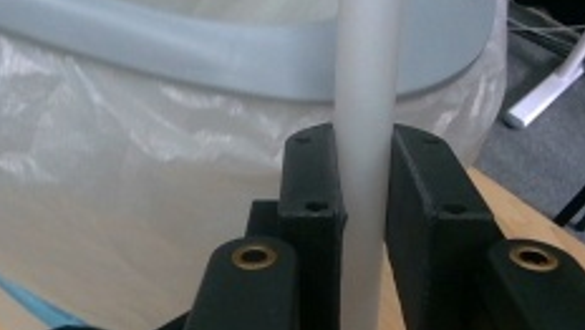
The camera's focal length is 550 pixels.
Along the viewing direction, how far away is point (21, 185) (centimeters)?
~12.5 centimeters
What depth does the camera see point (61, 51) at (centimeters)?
~11.9 centimeters
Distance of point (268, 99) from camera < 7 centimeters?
No
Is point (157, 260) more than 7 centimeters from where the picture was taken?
Yes
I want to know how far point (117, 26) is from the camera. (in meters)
~0.119 meters
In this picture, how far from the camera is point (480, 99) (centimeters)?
~15.3 centimeters
